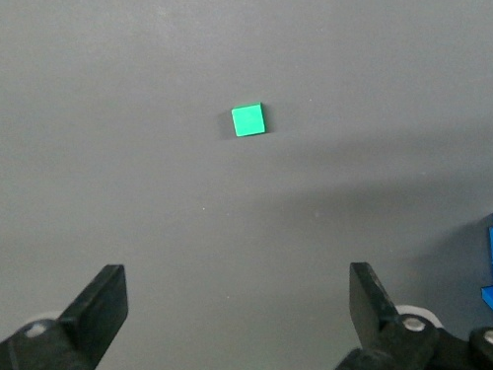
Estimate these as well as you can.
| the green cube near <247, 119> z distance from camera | 48.7 cm |
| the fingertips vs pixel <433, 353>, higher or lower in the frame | higher |
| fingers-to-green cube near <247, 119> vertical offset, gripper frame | up by 6.5 cm |
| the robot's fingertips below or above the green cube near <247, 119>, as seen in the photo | below |
